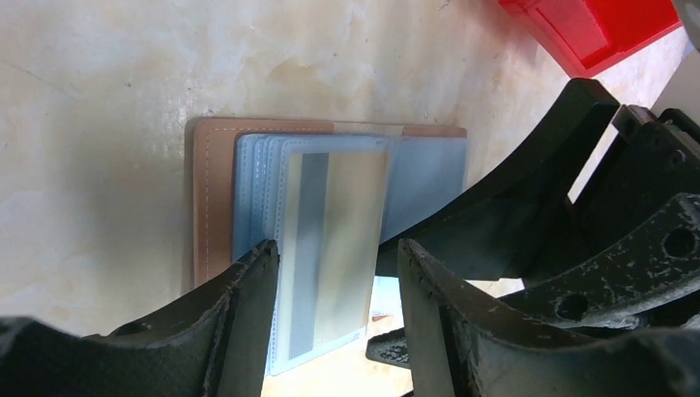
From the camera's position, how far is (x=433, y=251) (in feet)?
0.636

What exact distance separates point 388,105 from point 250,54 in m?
0.074

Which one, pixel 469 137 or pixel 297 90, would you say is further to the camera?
pixel 469 137

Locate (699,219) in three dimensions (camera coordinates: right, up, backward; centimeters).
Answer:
(8.8, -0.5, -10.7)

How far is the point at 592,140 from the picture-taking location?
159 mm

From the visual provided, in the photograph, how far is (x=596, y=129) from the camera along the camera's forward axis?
0.156m

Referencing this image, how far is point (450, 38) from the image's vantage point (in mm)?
212

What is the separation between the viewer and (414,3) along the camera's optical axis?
0.187 metres

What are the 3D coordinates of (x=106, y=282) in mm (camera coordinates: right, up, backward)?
(-73, -25, -123)

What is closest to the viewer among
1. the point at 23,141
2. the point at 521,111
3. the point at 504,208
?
the point at 23,141

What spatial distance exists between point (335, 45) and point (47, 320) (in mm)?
132

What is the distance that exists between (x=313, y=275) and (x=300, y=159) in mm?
49

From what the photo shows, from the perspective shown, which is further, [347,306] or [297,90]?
[347,306]

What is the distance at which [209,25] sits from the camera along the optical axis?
125 mm

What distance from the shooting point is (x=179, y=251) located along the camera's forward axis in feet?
0.449

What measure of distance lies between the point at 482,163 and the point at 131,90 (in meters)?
0.213

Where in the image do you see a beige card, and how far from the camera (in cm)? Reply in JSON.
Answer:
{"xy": [344, 213], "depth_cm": 17.2}

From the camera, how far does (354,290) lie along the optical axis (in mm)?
188

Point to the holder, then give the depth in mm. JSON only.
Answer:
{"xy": [208, 194], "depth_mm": 139}
